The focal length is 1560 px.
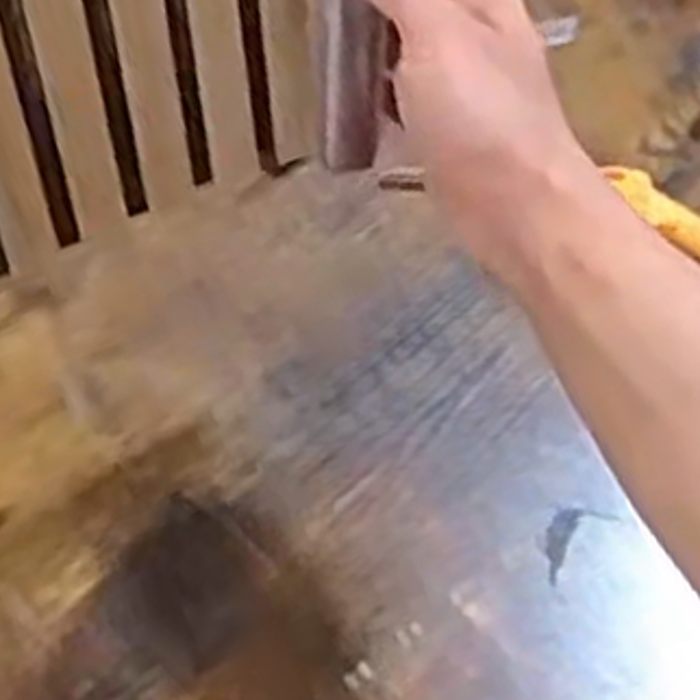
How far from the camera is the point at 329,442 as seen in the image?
2.627 feet

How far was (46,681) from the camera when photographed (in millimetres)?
747

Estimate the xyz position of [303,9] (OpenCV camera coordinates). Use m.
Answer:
(-0.019, -0.135, 0.613)

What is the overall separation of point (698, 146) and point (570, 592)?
28.9cm

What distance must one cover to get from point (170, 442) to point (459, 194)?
12.44 inches

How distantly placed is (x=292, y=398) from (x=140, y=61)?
259mm

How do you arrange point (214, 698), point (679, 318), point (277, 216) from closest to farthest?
point (679, 318), point (214, 698), point (277, 216)

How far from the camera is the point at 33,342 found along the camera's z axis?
0.83 m

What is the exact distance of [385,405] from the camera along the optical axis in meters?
0.81

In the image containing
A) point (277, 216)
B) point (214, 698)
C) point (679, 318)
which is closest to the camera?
point (679, 318)

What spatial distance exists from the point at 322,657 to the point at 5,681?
5.84 inches

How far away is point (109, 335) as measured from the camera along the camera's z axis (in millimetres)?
838

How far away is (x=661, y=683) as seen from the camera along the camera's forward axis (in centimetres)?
72.8

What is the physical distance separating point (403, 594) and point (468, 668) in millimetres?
46

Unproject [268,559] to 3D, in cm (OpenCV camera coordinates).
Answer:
(-4.0, 10.1, 77.2)

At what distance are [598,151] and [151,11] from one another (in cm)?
38.5

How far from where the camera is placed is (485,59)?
1.748 ft

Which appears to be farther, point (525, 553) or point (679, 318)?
point (525, 553)

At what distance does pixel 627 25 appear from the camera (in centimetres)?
93.5

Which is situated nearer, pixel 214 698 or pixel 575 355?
pixel 575 355

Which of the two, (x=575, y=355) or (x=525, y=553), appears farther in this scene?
(x=525, y=553)

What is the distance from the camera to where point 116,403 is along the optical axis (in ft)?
2.70

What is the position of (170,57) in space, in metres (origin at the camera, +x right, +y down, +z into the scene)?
(-0.071, -0.115, 0.607)
